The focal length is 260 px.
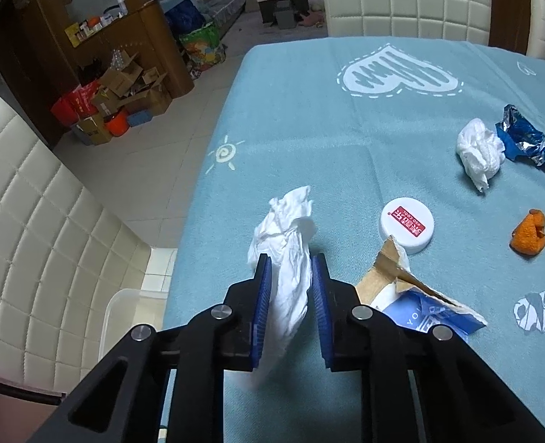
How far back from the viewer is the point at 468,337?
0.12m

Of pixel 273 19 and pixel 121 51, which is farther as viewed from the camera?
pixel 273 19

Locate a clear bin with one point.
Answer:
(122,324)

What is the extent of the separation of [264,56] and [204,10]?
270.9 cm

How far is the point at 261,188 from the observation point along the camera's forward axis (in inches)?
8.36

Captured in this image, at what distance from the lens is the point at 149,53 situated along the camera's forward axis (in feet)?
5.10

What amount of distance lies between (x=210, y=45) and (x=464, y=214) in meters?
2.49

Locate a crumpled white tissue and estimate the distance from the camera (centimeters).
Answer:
(287, 226), 13.3 centimeters

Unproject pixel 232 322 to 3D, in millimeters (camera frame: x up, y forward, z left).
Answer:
(-32, 79, 13)

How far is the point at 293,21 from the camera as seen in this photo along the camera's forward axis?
227.6 centimetres

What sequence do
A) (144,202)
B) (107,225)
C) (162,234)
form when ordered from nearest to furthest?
(107,225) → (162,234) → (144,202)

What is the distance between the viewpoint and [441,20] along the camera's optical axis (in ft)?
1.13

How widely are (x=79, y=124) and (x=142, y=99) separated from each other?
689 mm

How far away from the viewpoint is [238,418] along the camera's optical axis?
127 mm

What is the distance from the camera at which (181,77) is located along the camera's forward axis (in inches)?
71.78

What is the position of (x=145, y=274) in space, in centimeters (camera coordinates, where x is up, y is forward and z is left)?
(-13.1, 56.7, 30.3)

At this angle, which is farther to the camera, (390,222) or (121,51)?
(121,51)

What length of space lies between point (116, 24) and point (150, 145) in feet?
3.43

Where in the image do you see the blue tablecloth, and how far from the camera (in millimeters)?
(293, 119), 250 millimeters

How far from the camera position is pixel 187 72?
6.119 ft
